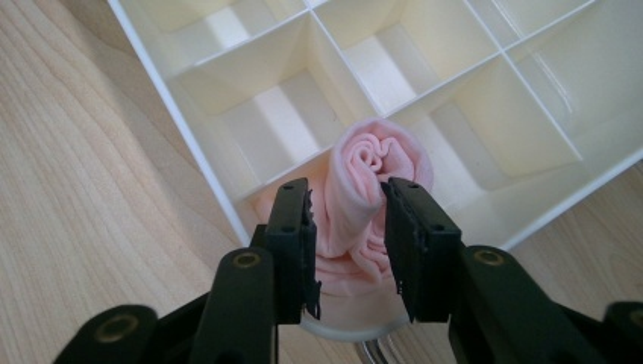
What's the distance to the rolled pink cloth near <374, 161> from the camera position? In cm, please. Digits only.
12.6
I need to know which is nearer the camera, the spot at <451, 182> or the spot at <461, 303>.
spot at <461, 303>
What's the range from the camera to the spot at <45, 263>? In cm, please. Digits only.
16.2
